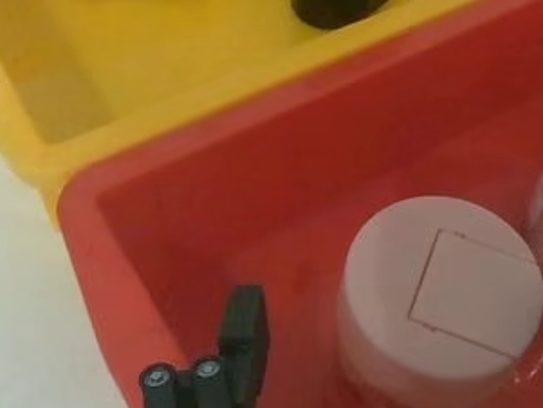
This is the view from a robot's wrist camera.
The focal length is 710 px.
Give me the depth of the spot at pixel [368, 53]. 23.2cm
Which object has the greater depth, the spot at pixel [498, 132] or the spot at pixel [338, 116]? the spot at pixel [498, 132]
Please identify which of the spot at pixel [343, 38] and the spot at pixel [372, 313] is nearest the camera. the spot at pixel [372, 313]
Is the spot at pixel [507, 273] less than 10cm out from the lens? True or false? false
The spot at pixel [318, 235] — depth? 26.8cm
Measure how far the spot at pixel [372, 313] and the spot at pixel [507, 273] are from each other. 3.5cm
